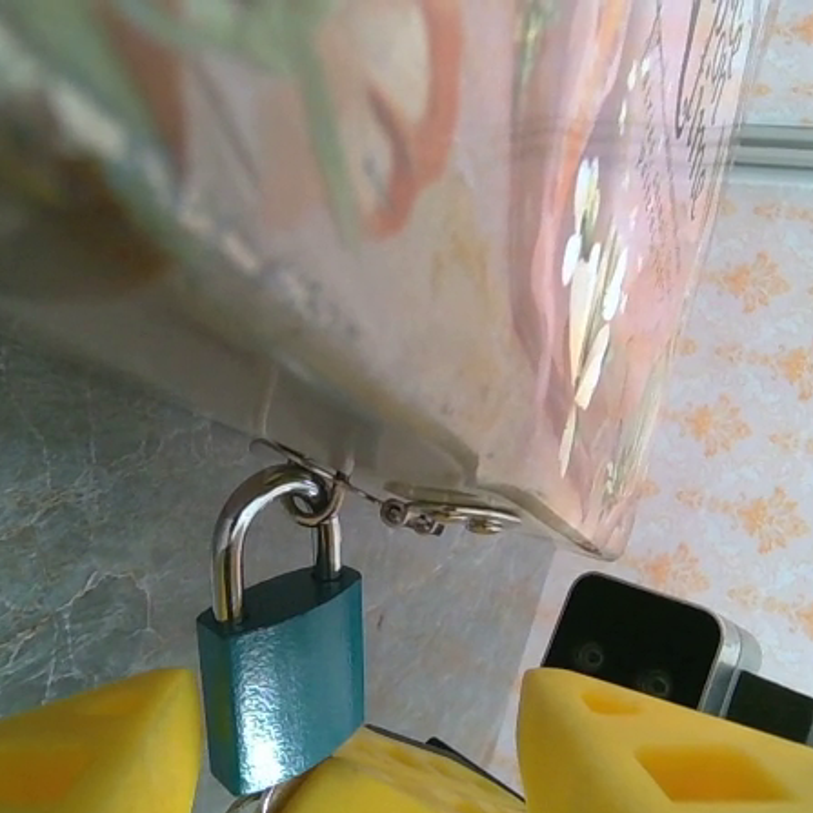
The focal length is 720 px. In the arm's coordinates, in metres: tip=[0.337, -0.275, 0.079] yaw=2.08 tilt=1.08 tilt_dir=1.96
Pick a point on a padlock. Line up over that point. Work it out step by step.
Padlock: pixel (282, 673)
Where the gripper would land: (295, 673)
Offset right in the picture ~ -0.002 m
Offset up in the picture ~ 0.001 m
Picture right, in the arm's axes = (cos(yaw), sin(yaw)) = (cos(2.08), sin(2.08)) = (-0.487, 0.873)
Picture up, in the arm's axes = (-sin(yaw), cos(yaw)) = (-0.873, -0.487)
Move = offset right * picture right + offset up * picture up = -0.002 * (-0.487, 0.873) + 0.001 * (-0.873, -0.487) = (0.000, -0.002) m
Goal = tip + move = (0.337, -0.275) + (0.000, -0.002) = (0.337, -0.277) m
Distance to move = sqrt(0.000**2 + (-0.002)**2) = 0.002 m
Lined up already (within 0.02 m)? 0.002 < 0.02, so yes
